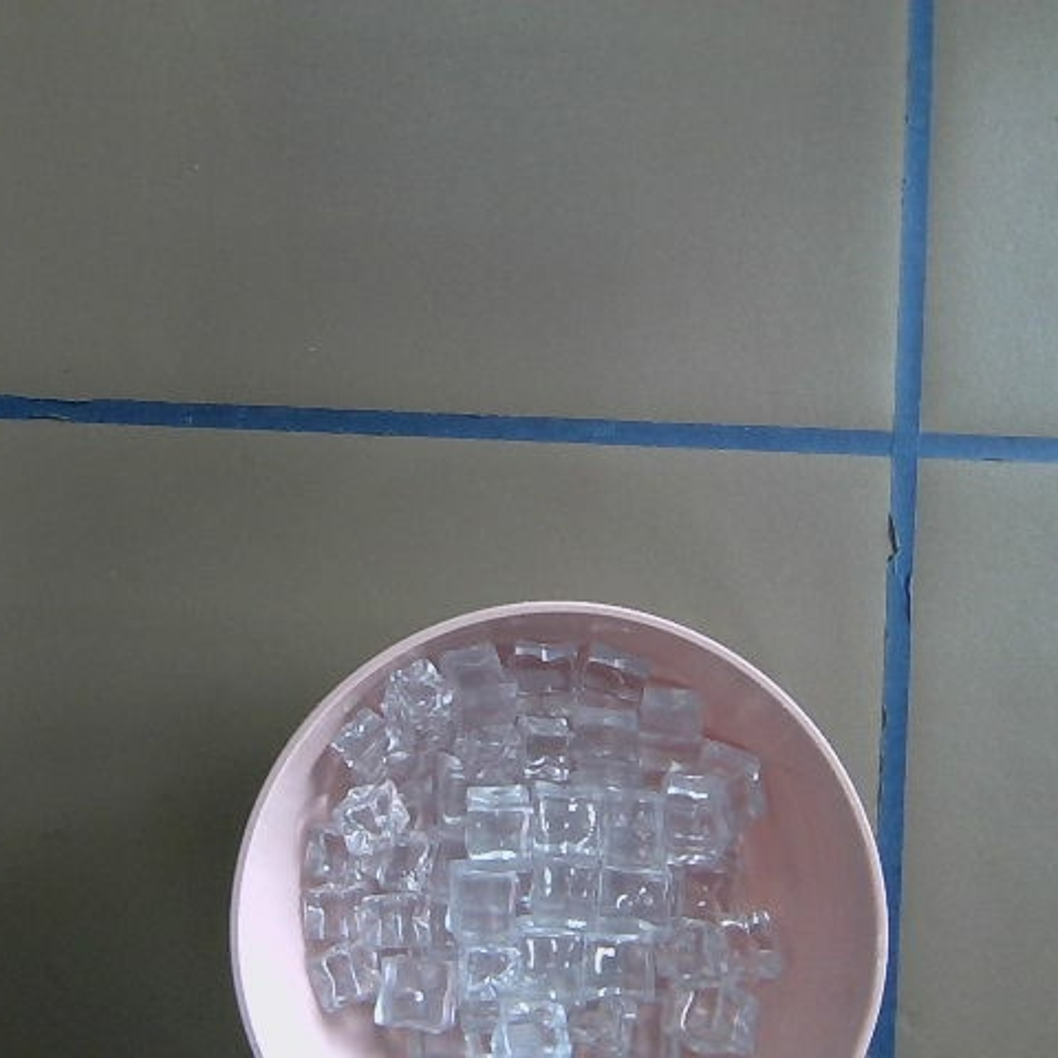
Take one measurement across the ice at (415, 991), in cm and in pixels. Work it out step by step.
Actual span ≈ 2.6 cm
Edges: (379, 989), (453, 995)
Span in the image = √((453 − 379)² + (995 − 989)²) = 74 px
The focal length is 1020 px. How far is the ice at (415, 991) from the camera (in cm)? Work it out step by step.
Depth = focal length × actual span / span in the image = 1020 × 2.6 / 74 = 35.8 cm
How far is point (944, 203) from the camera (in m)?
0.41
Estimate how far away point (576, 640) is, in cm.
36.0
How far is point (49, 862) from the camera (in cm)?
41.3
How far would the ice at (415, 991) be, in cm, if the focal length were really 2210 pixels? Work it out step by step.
Depth = focal length × actual span / span in the image = 2210 × 2.6 / 74 = 77.6 cm
